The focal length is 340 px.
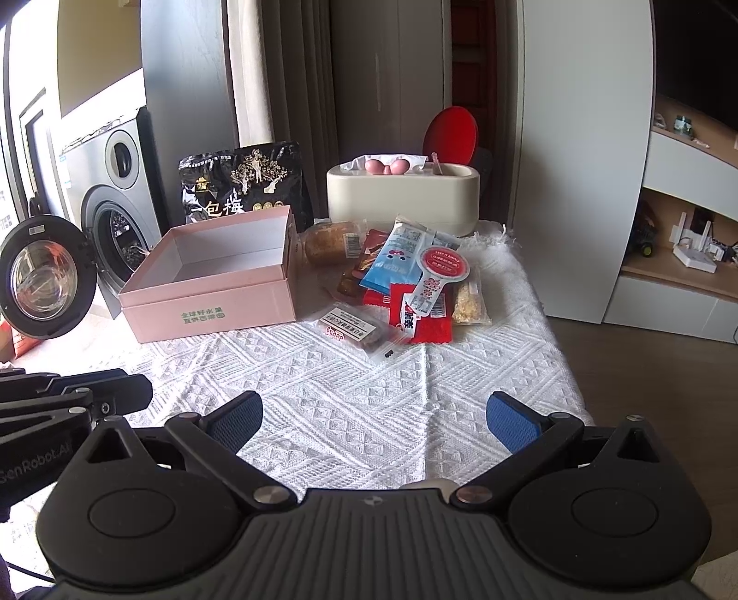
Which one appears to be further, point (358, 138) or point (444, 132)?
point (358, 138)

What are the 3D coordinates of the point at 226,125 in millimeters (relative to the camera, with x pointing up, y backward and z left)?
(412, -631, 325)

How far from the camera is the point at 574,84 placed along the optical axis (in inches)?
27.90

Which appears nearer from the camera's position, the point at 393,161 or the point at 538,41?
the point at 393,161

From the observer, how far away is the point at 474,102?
3.475 ft

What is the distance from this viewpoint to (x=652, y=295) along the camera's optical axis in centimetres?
98.8

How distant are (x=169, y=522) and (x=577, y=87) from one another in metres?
1.15

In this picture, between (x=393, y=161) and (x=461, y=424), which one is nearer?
(x=461, y=424)

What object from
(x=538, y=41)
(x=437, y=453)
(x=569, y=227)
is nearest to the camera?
(x=437, y=453)

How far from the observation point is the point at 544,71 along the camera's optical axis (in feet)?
2.37

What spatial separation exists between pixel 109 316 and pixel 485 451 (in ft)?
5.48

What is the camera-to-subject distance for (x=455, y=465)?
0.22 metres

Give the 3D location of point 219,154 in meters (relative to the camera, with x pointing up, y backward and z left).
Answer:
(0.262, -0.488, 0.256)

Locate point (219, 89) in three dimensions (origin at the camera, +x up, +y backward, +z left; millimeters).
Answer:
(484, -578, 335)

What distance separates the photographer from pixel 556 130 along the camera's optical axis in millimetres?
815

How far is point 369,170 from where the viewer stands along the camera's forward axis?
47.6 centimetres

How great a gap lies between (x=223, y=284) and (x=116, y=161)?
2.793 ft

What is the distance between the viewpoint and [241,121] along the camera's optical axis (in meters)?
0.56

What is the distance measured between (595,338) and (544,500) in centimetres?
130.9

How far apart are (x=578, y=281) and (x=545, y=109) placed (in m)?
0.60

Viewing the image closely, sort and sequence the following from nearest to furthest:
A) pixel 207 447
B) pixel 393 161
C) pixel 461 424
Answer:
pixel 207 447, pixel 461 424, pixel 393 161

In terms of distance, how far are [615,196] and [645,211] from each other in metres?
0.36

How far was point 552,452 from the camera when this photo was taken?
0.07 meters
